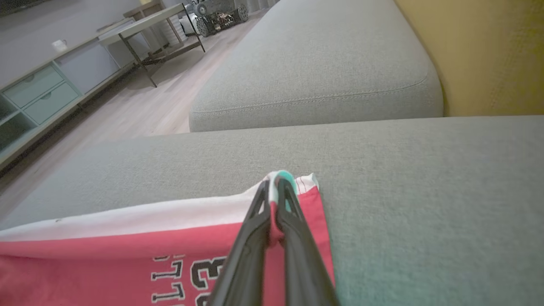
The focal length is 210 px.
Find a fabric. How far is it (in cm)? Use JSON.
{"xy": [327, 65], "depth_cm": 41.8}
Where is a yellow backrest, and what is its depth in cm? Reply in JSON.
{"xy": [480, 35], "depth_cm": 27.4}
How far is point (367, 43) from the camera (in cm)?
44.1
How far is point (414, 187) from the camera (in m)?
0.172
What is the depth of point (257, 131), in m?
0.311
